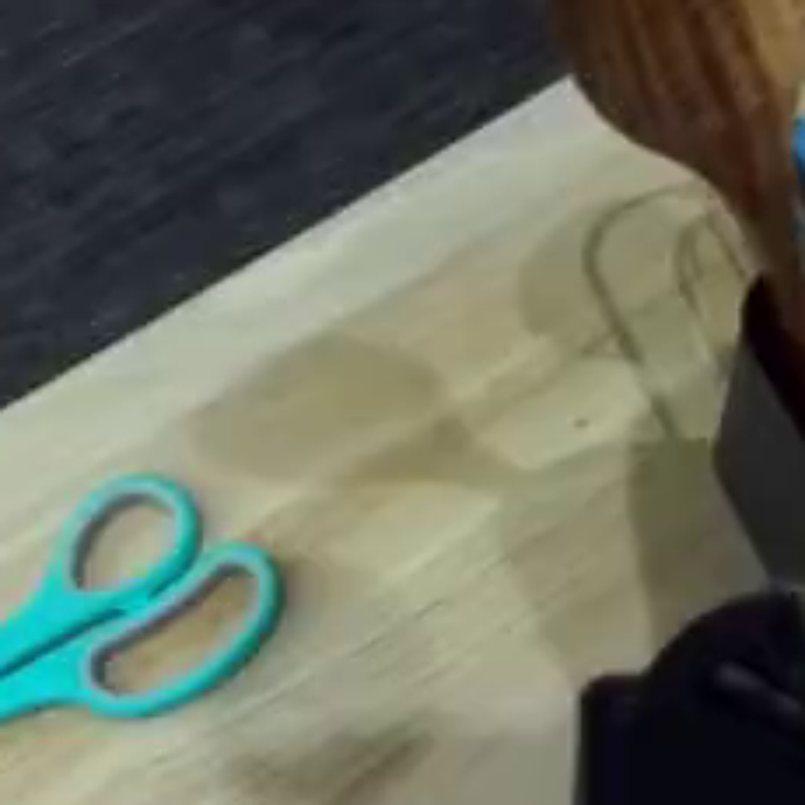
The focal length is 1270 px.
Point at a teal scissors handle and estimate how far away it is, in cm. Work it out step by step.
Pixel: (33, 659)
Endpoints: (44, 583), (186, 703)
Apparent size = sqrt((186 - 44)^2 + (703 - 583)^2) = 186 px
True size ≈ 6.2 cm
Depth = focal length * true size / apparent size = 1270 * 6.2 / 186 = 42.3 cm
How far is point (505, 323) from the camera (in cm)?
47.1
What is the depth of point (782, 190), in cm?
31.2
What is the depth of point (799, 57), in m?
0.30
